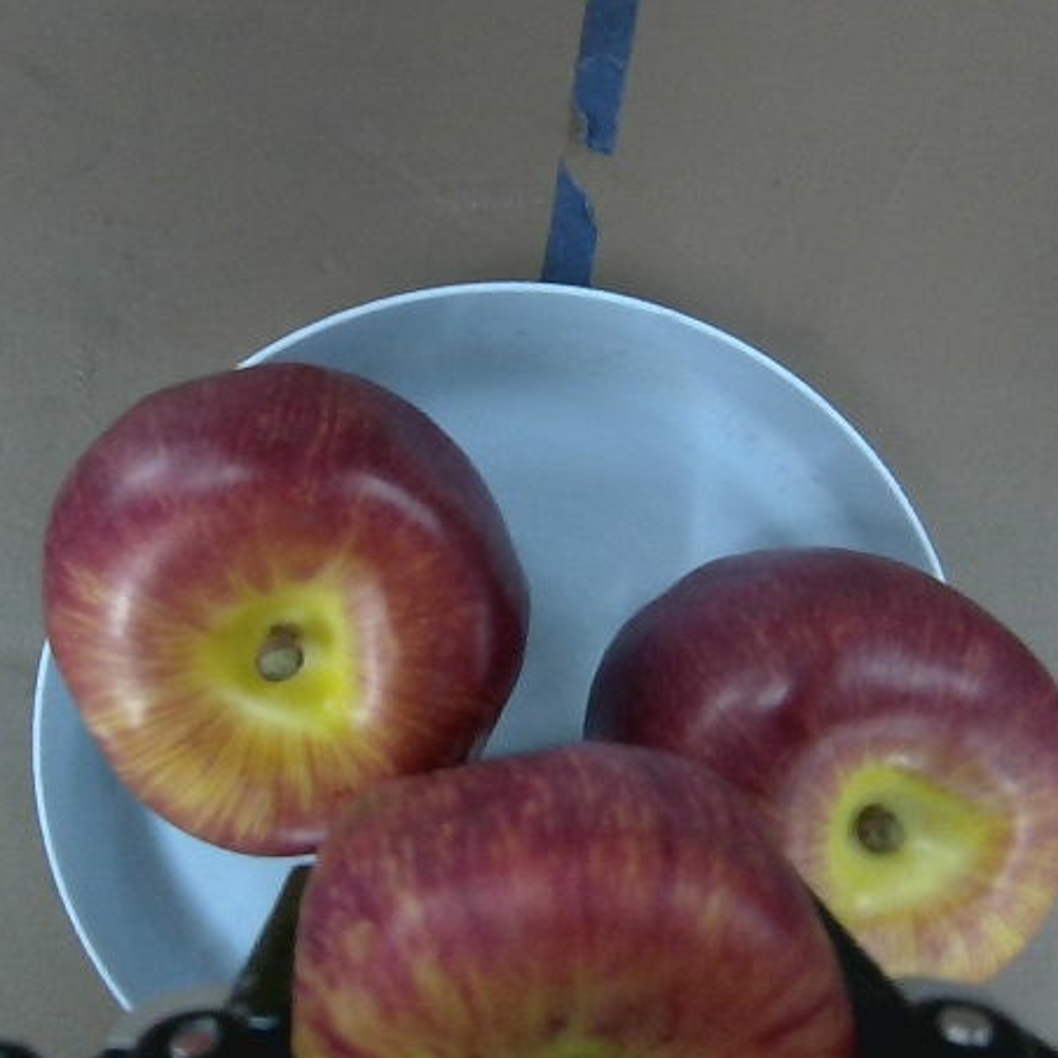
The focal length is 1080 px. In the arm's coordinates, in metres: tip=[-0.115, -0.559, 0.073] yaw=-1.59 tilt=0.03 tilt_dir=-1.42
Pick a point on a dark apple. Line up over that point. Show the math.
Dark apple: at (581, 914)
Spot straight below the gripper: (506, 767)
Offset right in the image ≈ -0.001 m
Offset up in the image ≈ 0.025 m (measured parallel to the ground, though from here the point appears below the landing spot)
Image right, in the arm's axes = (cos(yaw), sin(yaw)) = (cos(-1.59), sin(-1.59)) = (-0.019, -1.000)
Image up, in the arm's axes = (-sin(yaw), cos(yaw)) = (1.000, -0.019)
Move = offset right * image right + offset up * image up = -0.001 * (-0.019, -1.000) + 0.025 * (1.000, -0.019) = (0.025, 0.001) m
Goal = tip + move = (-0.115, -0.559) + (0.025, 0.001) = (-0.090, -0.558) m
Distance to move = sqrt(0.025^2 + 0.001^2) = 0.025 m
Lined up before the move (within 0.02 m)? 0.025 >= 0.02, so no
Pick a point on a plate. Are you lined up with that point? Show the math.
Plate: at (644, 445)
Spot straight below the gripper: (506, 767)
Offset right in the image ≈ 0.028 m
Offset up in the image ≈ 0.069 m
Image right, in the arm's axes = (cos(yaw), sin(yaw)) = (cos(-1.59), sin(-1.59)) = (-0.019, -1.000)
Image up, in the arm's axes = (-sin(yaw), cos(yaw)) = (1.000, -0.019)
Move = offset right * image right + offset up * image up = 0.028 * (-0.019, -1.000) + 0.069 * (1.000, -0.019) = (0.068, -0.029) m
Goal = tip + move = (-0.115, -0.559) + (0.068, -0.029) = (-0.047, -0.588) m
Distance to move = sqrt(0.068^2 + (-0.029)^2) = 0.074 m
Lined up (within 0.02 m)? 0.074 >= 0.02, so no
